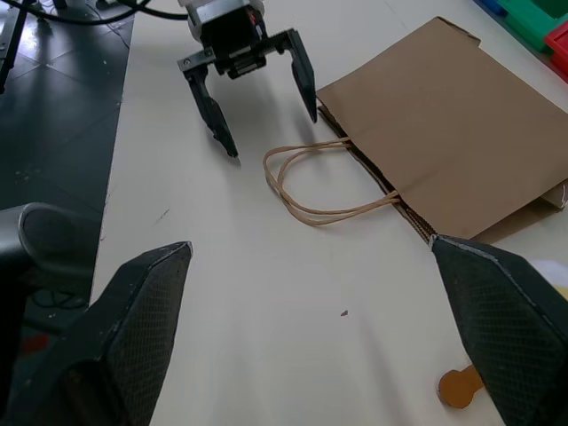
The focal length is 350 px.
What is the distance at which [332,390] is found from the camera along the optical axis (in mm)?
194

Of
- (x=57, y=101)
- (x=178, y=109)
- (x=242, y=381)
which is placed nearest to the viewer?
(x=242, y=381)

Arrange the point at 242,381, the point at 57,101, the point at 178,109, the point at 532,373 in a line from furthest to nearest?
the point at 57,101 > the point at 178,109 > the point at 242,381 > the point at 532,373

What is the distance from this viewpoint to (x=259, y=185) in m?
0.279

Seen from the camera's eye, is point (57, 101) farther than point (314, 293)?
Yes

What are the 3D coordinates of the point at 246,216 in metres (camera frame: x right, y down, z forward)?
(-0.024, 0.002, 0.260)

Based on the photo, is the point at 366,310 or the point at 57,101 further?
the point at 57,101

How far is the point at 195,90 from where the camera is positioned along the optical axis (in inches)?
10.79

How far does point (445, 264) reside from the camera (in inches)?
3.79

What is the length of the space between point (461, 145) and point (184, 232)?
0.231 metres

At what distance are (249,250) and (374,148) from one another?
0.141m

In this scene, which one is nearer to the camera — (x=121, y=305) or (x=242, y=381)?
(x=121, y=305)

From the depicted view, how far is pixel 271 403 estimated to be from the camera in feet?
0.609

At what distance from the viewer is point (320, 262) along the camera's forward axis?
0.241 m

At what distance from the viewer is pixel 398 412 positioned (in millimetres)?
192

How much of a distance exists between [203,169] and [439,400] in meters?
0.225

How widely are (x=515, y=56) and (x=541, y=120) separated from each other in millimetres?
189

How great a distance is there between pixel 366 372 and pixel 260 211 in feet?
0.424

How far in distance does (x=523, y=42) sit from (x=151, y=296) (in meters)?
0.540

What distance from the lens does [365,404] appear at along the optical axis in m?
0.192

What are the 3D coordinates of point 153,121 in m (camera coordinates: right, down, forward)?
(-0.113, -0.082, 0.311)

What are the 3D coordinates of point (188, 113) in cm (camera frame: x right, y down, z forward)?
(-8.3, -9.1, 32.0)

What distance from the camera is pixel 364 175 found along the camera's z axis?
29.5 centimetres
